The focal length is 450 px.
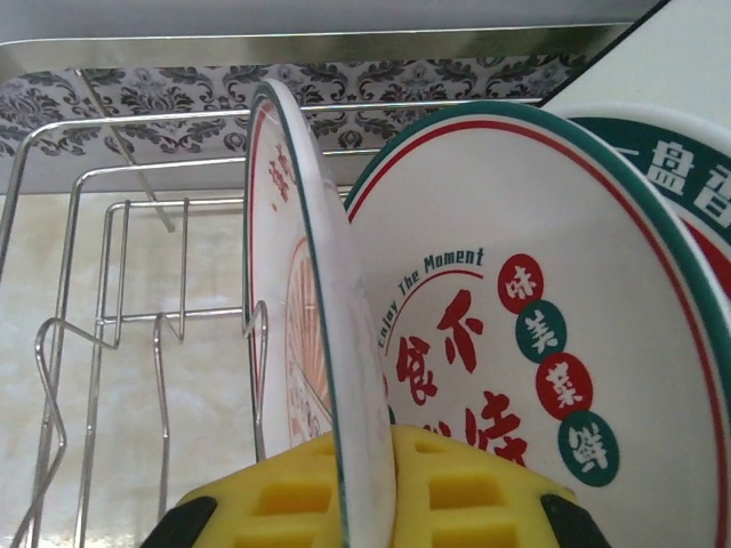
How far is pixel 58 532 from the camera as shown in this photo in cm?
20.7

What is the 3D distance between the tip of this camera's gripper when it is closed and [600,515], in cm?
5.5

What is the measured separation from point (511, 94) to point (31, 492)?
298 millimetres

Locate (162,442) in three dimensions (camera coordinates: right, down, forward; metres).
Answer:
(-0.101, 0.082, 0.223)

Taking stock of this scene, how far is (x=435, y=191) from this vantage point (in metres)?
0.15

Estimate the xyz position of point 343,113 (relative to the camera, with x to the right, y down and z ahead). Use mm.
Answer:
(-11, -81, 219)

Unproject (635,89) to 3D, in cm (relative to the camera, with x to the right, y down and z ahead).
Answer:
(8.5, -6.0, 14.0)

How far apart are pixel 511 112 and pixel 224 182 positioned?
7.46 inches

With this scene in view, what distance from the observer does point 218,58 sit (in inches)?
7.19

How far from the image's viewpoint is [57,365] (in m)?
0.22

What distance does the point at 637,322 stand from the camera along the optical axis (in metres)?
0.09

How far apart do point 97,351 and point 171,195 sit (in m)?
0.10

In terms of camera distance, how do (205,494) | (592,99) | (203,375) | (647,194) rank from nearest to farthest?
(205,494), (647,194), (592,99), (203,375)

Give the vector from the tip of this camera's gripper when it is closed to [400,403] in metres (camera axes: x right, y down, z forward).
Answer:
(0.012, 0.011, 0.075)

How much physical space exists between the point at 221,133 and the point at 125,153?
0.05 meters

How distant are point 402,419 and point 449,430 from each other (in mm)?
26

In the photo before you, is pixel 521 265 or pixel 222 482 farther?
pixel 521 265

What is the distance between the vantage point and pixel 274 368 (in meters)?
0.19

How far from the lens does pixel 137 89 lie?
196 mm

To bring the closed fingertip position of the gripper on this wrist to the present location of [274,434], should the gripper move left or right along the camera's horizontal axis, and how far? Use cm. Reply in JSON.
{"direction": "left", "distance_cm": 4.0}

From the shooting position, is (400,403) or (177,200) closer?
(400,403)

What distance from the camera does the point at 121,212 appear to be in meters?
0.26

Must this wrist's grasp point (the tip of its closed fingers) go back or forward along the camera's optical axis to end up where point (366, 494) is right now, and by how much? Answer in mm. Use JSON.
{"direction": "back", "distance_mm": 35}

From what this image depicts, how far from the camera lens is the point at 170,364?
235 mm

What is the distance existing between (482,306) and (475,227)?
0.02 meters

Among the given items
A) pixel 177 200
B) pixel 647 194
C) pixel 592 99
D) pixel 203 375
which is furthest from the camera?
pixel 177 200

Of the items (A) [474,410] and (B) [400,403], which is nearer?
(A) [474,410]
